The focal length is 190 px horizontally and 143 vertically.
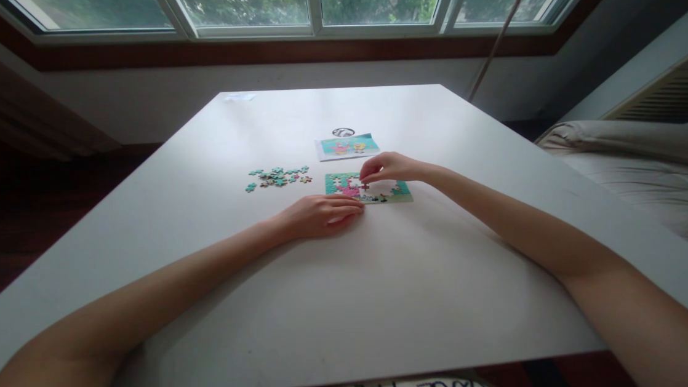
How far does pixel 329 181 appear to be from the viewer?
14.51 inches

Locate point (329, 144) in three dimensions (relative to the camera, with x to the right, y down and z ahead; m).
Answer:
(-0.034, -0.159, 0.460)

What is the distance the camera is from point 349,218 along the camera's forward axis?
28.7 centimetres

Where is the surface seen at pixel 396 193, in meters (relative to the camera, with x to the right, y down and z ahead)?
(0.095, -0.001, 0.343)

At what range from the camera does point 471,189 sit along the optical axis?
0.249 m

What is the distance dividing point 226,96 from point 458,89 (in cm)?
153.2

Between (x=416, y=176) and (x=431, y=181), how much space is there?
0.073 ft

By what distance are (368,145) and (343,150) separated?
65mm

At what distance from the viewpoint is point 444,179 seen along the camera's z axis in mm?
259

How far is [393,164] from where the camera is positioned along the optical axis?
0.290m

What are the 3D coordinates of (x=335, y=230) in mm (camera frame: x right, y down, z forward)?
(-12, 70, 269)

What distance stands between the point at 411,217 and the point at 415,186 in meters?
0.086

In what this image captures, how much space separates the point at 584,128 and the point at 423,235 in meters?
1.494

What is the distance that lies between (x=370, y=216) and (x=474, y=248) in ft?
0.505

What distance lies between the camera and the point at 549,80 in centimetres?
156.6

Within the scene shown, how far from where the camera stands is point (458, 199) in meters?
0.265

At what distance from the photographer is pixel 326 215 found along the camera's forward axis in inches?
9.92

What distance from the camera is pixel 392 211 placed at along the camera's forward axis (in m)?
0.313
